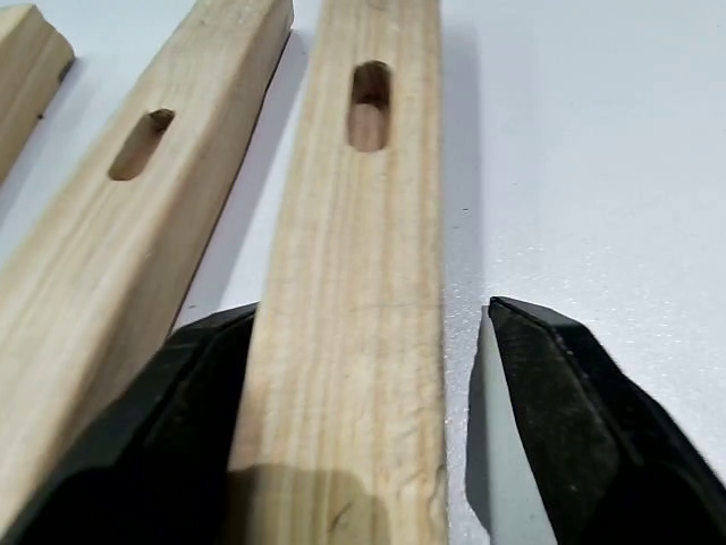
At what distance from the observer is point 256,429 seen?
0.068 metres

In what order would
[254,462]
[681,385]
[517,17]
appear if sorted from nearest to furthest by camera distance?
1. [254,462]
2. [681,385]
3. [517,17]

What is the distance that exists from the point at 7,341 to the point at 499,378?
0.125 meters

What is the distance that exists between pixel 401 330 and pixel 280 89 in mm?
134

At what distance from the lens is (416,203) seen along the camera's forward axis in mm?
87

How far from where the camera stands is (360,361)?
7.3 centimetres

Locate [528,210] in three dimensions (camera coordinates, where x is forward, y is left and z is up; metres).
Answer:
(0.115, -0.052, 0.026)

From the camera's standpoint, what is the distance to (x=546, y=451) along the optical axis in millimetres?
68

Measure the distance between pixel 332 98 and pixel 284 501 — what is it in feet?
0.346

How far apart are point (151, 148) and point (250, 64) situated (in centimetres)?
5.0

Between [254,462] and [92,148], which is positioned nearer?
[254,462]

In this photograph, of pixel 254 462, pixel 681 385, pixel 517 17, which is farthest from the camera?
pixel 517 17

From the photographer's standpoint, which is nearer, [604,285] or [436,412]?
[436,412]

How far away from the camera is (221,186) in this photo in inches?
4.94

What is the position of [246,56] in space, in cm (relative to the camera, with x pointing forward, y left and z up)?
(12.9, 4.6, 8.7)

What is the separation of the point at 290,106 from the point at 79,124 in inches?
3.91

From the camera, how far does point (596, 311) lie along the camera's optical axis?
9.9 centimetres

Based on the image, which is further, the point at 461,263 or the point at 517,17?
the point at 517,17

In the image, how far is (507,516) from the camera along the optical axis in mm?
81

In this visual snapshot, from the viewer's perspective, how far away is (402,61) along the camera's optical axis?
0.356ft

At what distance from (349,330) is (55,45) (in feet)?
0.712

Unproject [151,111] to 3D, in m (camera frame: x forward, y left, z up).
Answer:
(0.116, 0.074, 0.060)

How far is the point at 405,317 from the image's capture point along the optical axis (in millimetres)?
77
